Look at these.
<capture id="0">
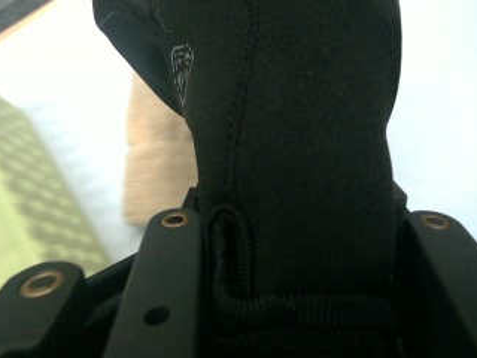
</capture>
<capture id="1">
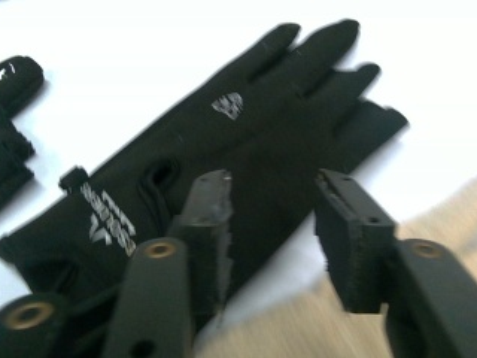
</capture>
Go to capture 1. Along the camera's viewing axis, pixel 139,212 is 12.7 centimeters out.
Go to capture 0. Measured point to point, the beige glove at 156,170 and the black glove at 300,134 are 15.3 centimeters apart.
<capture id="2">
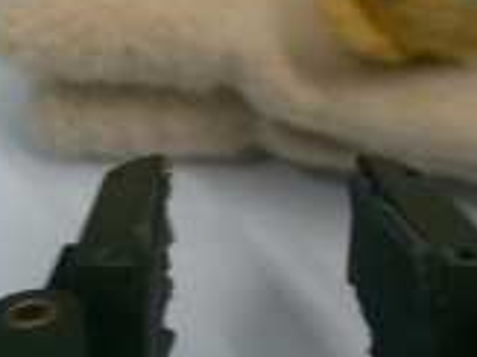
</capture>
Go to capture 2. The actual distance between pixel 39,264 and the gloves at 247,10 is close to 7.1 centimeters.
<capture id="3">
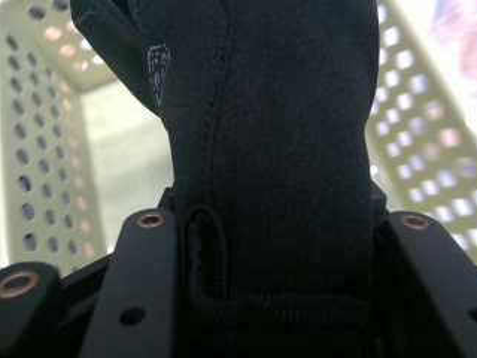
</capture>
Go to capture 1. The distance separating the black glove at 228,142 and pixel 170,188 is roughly 3.9 centimeters.
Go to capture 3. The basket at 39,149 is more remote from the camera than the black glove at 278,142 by 10.9 centimeters.
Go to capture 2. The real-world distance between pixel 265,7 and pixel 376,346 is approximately 7.5 centimeters.
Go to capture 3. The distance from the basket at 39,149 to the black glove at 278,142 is 16.3 centimeters.
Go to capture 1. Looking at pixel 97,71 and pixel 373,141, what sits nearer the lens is pixel 373,141.
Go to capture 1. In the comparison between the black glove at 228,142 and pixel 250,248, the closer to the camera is pixel 250,248.
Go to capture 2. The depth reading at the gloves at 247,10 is 13.3 centimeters.
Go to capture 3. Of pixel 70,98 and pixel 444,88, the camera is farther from pixel 70,98.
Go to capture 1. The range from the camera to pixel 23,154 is 16.6 centimeters.
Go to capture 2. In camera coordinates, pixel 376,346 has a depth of 9.0 centimeters.
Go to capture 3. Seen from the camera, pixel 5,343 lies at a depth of 4.8 centimeters.
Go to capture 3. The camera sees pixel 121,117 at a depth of 23.5 centimeters.
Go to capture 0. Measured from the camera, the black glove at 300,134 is 7.3 centimeters away.
